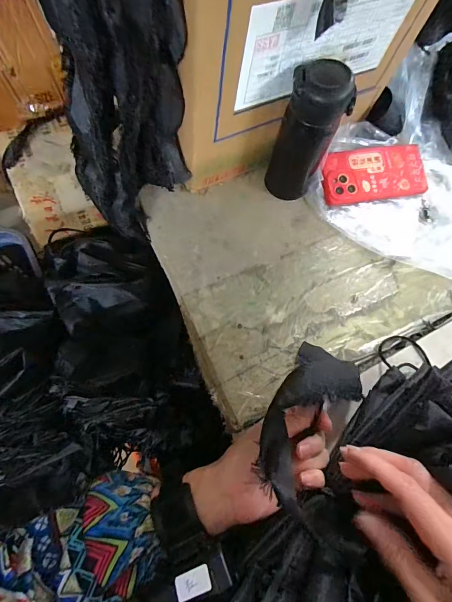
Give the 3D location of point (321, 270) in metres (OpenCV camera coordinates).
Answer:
(0.128, -0.040, 0.441)

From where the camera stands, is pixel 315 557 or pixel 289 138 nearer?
pixel 315 557

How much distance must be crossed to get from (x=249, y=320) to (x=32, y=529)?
286 mm

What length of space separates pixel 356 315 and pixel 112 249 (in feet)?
1.21

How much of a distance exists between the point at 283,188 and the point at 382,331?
23.1cm

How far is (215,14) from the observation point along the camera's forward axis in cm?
26.1

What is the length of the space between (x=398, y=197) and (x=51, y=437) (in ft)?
2.07

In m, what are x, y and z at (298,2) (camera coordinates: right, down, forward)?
(0.063, -0.259, 0.286)

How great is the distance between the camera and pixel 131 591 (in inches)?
10.30

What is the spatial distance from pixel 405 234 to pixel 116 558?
1.621 ft

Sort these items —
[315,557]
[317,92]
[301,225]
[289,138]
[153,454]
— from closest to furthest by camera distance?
[315,557]
[317,92]
[289,138]
[301,225]
[153,454]

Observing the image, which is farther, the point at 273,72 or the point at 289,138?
the point at 289,138

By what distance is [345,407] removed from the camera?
0.37 m

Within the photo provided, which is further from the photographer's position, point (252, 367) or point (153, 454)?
point (153, 454)

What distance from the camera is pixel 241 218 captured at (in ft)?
1.49

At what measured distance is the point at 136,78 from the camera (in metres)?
0.28

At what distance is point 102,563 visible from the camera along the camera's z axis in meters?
0.25

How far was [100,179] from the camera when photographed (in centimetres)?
37.0

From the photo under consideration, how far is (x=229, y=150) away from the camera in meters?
0.42

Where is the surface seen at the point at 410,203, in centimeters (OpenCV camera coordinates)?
(27.2, -14.3, 48.6)

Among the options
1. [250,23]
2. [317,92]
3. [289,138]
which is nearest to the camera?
[250,23]

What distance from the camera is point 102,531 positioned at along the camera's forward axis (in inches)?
10.24

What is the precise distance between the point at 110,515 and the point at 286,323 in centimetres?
26.7
